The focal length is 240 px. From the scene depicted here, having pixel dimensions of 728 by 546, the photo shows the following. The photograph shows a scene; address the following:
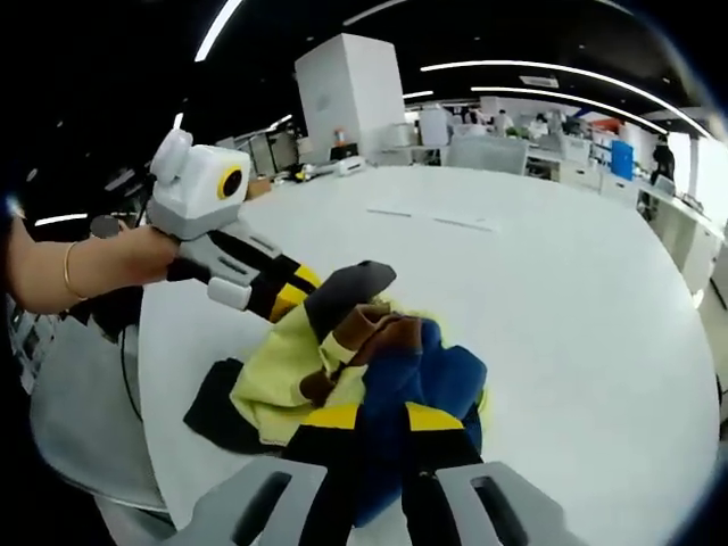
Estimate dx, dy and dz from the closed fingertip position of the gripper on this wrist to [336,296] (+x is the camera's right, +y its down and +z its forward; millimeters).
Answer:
(-36, -52, 24)

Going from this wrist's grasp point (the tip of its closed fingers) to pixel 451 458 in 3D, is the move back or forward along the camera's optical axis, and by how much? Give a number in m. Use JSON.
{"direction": "back", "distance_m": 0.065}

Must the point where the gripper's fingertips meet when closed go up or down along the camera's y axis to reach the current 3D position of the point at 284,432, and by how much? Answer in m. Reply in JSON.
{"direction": "down", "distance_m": 0.024}

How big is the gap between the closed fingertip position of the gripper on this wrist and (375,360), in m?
0.022

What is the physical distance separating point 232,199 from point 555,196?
74.4cm

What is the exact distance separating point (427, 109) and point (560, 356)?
276.8cm

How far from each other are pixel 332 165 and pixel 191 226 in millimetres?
1139

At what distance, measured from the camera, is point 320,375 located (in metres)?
0.119

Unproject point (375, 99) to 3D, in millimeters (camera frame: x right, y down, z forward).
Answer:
(4, -2682, 2589)

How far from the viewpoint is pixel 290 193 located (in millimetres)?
968

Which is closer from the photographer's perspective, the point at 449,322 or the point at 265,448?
the point at 265,448

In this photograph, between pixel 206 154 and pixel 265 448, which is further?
pixel 265 448

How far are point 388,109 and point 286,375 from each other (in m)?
3.790

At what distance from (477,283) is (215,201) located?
0.276 metres

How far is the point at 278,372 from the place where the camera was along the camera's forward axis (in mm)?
131

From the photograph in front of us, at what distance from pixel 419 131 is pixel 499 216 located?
2537mm

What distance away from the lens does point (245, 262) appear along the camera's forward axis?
188mm

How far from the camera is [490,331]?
0.674 feet

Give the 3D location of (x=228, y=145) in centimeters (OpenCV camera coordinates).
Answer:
(-343.4, -341.6, 407.6)

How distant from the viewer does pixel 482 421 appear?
14.1 cm

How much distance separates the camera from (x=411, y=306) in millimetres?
253

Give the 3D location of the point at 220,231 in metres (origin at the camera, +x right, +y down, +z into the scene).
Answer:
(-0.133, -0.051, 0.171)

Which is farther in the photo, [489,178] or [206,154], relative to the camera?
[489,178]

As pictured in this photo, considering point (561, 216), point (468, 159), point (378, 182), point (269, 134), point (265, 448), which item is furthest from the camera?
point (269, 134)

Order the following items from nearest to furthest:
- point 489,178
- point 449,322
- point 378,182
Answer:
point 449,322
point 489,178
point 378,182

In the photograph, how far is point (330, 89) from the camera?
7.961 feet

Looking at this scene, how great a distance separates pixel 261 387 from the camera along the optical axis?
4.82 inches
